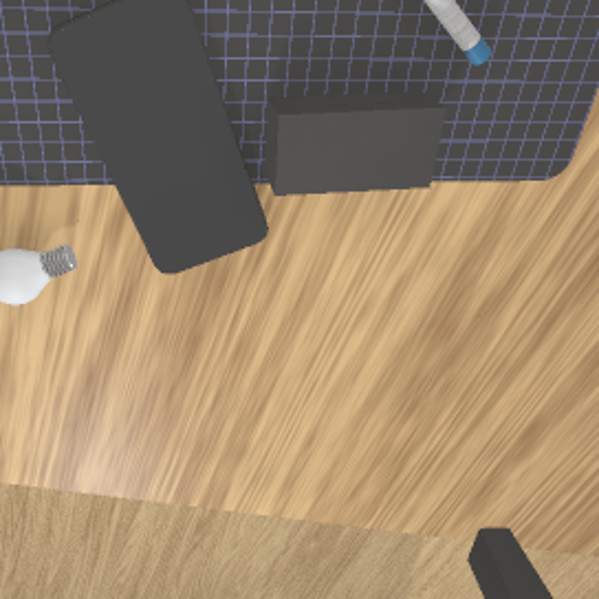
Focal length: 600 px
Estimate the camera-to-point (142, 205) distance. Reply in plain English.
Point (142, 205) has a depth from the camera of 35.4 cm.
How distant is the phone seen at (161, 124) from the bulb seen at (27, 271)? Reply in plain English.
As the crow flies, the bulb seen at (27, 271) to the phone seen at (161, 124) is 11.7 cm.
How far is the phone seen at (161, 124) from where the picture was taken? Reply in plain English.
Relative to the camera, the phone seen at (161, 124) sits at a depth of 33.1 cm.
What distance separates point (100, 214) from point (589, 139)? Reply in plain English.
The 3D distance between point (100, 214) and point (589, 139) comes to 30.5 cm.
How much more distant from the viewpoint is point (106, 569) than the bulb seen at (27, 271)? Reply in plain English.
From the camera, point (106, 569) is more distant than the bulb seen at (27, 271) by 173.0 cm.
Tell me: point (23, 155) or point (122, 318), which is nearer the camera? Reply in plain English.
Between point (23, 155) and point (122, 318), the lens is nearest to point (23, 155).
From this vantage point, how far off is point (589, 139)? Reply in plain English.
Point (589, 139) appears at a camera distance of 40.8 cm.
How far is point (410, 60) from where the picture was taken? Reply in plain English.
In camera coordinates, point (410, 60) has a depth of 35.3 cm.
